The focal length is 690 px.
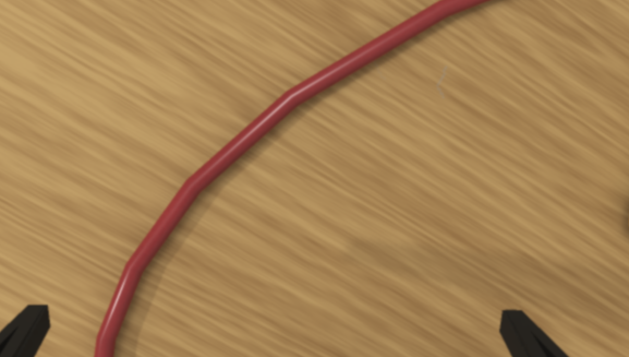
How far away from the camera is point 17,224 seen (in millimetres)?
187

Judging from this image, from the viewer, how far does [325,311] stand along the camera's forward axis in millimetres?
204

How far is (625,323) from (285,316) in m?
0.11

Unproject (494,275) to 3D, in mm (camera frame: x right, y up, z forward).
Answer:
(54, -29, 212)

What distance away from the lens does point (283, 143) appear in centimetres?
19.7

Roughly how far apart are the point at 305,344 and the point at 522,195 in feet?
0.26

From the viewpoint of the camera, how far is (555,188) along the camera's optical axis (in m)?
0.21

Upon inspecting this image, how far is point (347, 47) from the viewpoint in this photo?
19.7 centimetres

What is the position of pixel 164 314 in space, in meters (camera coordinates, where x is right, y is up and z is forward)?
(-0.043, -0.039, 0.197)

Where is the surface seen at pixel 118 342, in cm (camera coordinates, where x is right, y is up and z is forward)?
(-5.6, -4.7, 19.5)

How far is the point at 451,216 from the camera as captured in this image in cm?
20.8

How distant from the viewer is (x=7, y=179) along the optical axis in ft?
0.61

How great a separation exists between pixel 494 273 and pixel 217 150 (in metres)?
0.09

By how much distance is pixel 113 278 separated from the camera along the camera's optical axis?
0.19 meters

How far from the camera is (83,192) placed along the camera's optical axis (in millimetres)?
189
